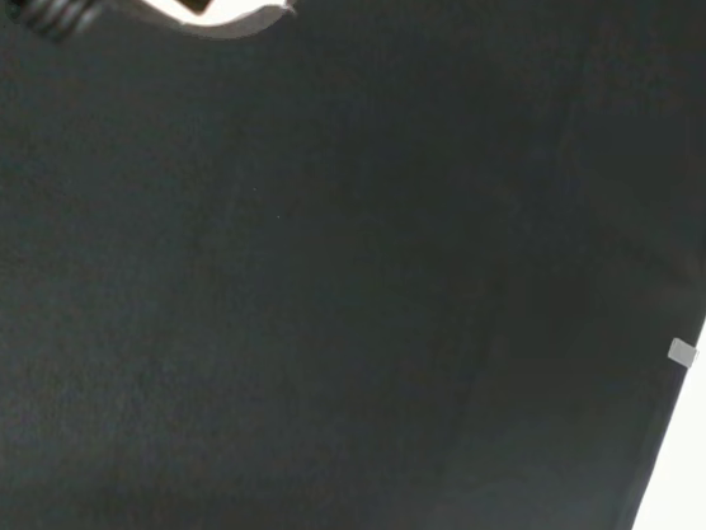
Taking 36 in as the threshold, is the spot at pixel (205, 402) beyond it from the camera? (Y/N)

N

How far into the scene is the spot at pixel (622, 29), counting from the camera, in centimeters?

Approximately 53.7 cm.

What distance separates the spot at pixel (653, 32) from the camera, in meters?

That's 0.560 m.

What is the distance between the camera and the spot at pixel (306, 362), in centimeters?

That's 42.2 cm.

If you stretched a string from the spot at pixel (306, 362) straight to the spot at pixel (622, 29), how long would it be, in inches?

Looks like 12.7 in.

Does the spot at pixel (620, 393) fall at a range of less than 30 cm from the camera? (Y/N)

N

